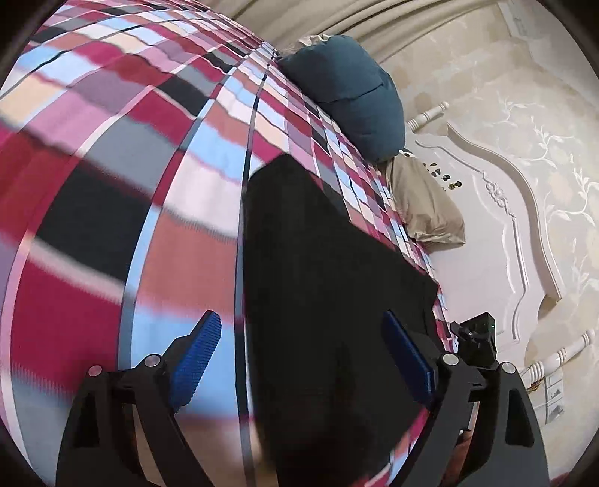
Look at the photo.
Q1. What distance is the spot at pixel [256, 119] from the camera at, in meters? Roughly is fine.
A1. 0.29 m

Q2. Now find how far the spot at pixel [408, 194] is from the spot at pixel [362, 210]. I need it in meters. Roughly is fine.
A2. 0.40 m

Q3. Tell me how far into the scene the spot at pixel [208, 179] sits, measured from the camera. I need it in meters. Roughly is fine.
A3. 0.17 m

Q4. Find the distance between the spot at pixel [408, 194] and the camera. I need it in meters. Roughly is fine.
A4. 0.75 m

Q5. Work out which of the spot at pixel [427, 132] and the spot at pixel [362, 210] is closer to the camera.
A5. The spot at pixel [362, 210]

